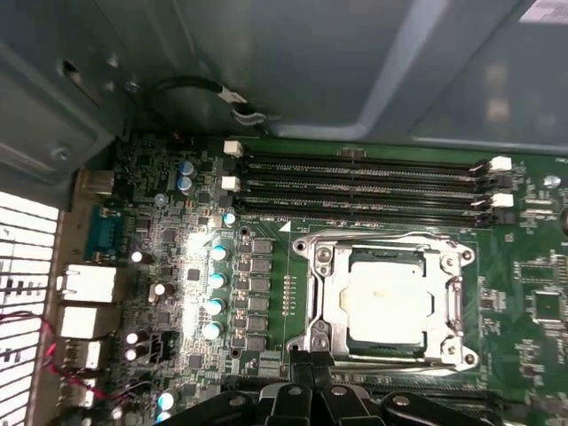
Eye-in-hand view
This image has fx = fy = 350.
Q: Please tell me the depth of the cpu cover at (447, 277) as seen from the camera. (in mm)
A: 191 mm
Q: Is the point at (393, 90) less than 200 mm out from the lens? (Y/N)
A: Y
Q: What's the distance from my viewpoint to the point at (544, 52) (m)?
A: 0.124 m
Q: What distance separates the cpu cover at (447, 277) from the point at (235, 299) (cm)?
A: 11.7 cm
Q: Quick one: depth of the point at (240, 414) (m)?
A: 0.097 m
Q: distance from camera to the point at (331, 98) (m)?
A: 0.170 m
